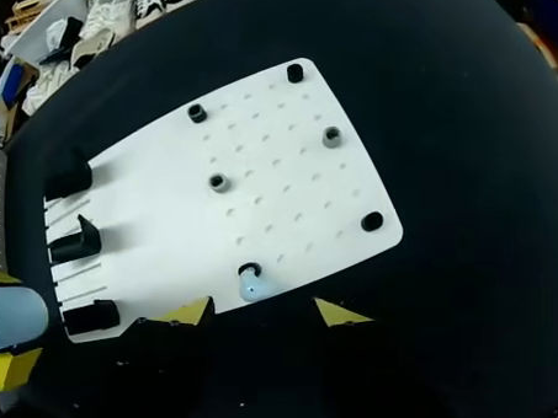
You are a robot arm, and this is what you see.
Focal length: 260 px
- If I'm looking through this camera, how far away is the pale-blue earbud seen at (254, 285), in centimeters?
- 12.8 cm
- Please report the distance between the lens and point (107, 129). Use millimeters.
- 205 mm
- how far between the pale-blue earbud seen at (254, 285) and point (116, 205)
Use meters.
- 0.135 m
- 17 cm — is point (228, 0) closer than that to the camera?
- No
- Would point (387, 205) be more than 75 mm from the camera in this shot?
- Yes
